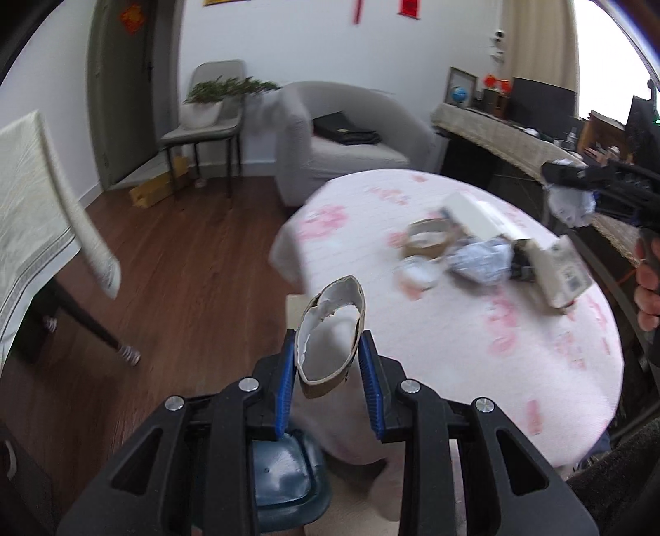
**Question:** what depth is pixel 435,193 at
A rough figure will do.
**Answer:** around 359 mm

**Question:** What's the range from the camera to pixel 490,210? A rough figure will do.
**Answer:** around 237 mm

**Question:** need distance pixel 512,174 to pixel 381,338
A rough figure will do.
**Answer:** around 1771 mm

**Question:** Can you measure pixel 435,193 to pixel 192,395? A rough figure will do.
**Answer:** around 725 mm

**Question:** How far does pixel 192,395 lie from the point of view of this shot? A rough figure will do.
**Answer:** around 552 mm

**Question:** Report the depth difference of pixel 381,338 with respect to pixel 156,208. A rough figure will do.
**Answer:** around -1068 mm

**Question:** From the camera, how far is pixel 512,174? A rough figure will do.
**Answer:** around 1260 mm

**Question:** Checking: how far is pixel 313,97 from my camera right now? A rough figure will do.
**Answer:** around 1159 mm

